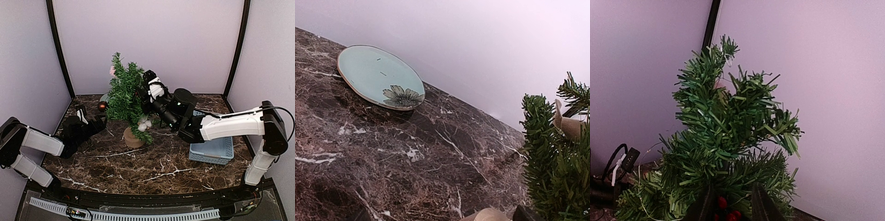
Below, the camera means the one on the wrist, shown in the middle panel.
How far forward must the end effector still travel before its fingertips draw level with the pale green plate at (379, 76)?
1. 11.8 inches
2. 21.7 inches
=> 1
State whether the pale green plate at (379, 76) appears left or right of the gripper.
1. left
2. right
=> 1
